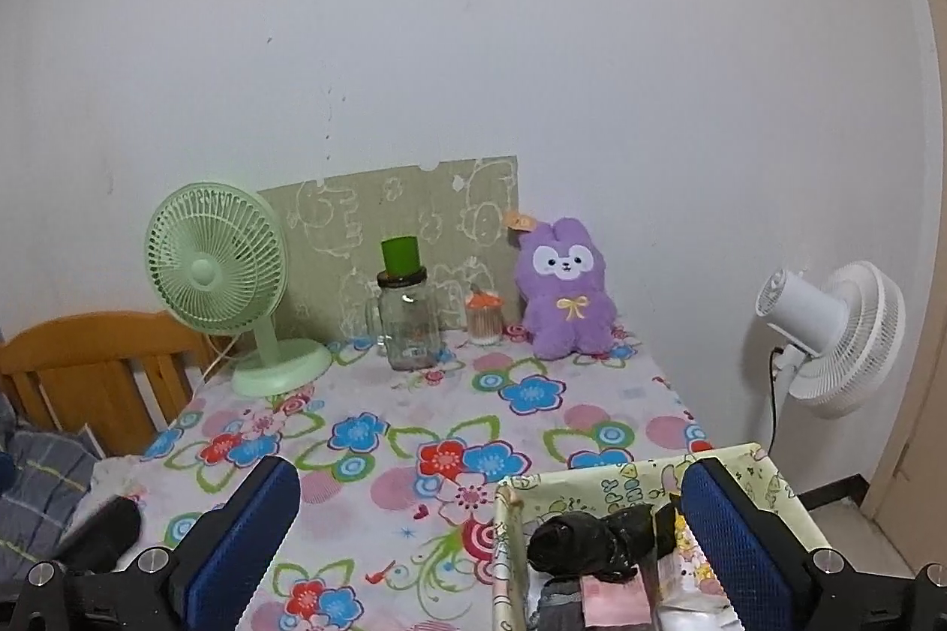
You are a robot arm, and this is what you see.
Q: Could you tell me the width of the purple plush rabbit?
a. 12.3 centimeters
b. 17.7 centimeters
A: a.
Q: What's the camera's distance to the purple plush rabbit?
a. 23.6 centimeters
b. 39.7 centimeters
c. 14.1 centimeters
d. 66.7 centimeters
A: d.
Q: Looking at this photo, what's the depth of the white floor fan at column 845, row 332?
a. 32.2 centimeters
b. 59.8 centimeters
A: b.
